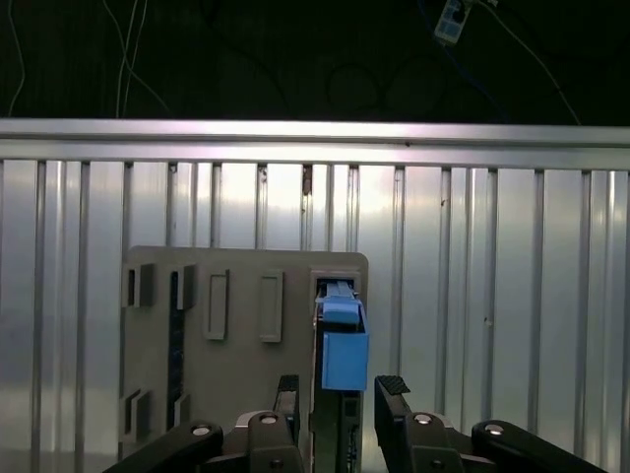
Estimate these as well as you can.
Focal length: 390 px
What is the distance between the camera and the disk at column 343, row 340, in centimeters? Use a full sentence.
The estimated depth of the disk at column 343, row 340 from the camera is 17.9 cm.
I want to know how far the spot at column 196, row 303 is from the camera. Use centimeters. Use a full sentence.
The z-distance from the camera to the spot at column 196, row 303 is 33.3 cm.
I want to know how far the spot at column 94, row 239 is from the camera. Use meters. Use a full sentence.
The distance between the lens and the spot at column 94, row 239 is 0.345 m.
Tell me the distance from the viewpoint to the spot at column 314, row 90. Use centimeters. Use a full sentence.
The camera sees the spot at column 314, row 90 at a depth of 117.8 cm.
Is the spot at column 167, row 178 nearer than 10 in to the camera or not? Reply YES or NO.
NO
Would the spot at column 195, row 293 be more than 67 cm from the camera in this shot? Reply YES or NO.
NO
